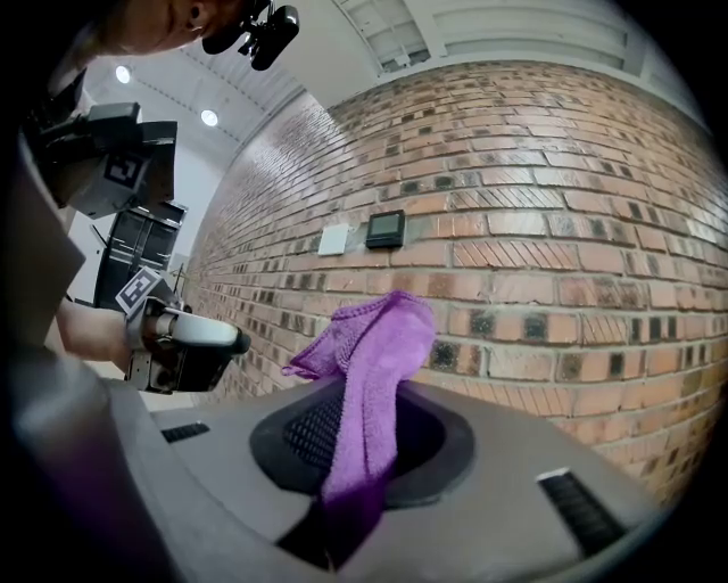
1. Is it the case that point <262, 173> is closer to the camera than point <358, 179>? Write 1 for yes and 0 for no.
0
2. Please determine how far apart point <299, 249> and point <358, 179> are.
29.8 cm
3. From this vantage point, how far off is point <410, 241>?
35.1 cm
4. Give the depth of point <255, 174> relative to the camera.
123.0 cm
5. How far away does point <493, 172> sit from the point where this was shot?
28.2 cm
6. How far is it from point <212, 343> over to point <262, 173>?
151.1 cm
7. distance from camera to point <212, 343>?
14.4 cm
